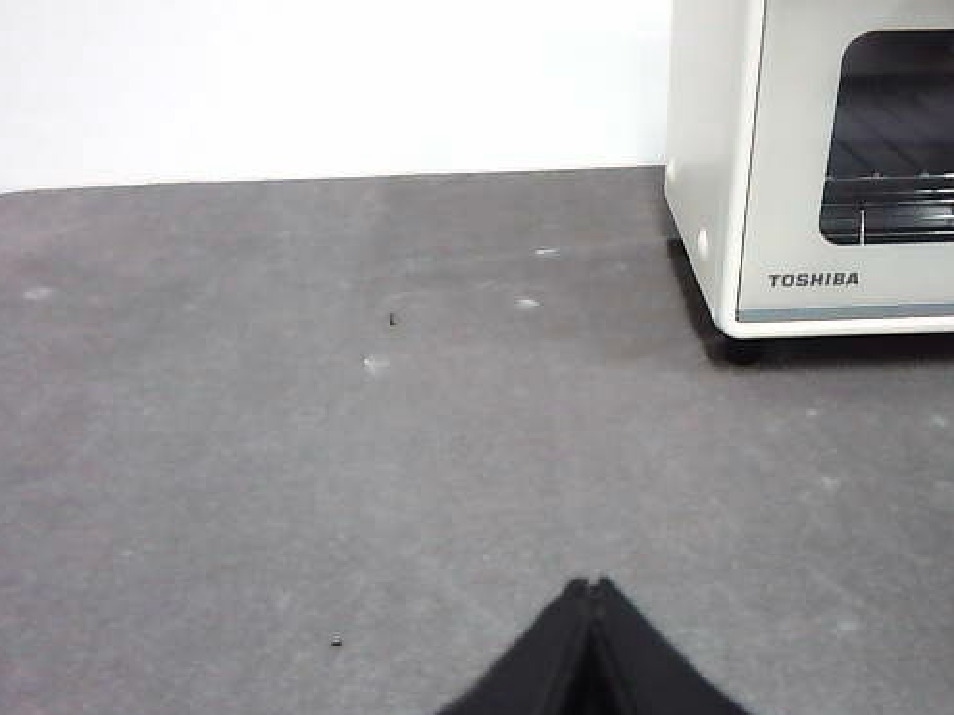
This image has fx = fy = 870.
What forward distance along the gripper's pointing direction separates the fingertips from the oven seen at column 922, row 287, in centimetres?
About 29.0 cm.
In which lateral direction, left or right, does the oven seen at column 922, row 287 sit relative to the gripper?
Right.
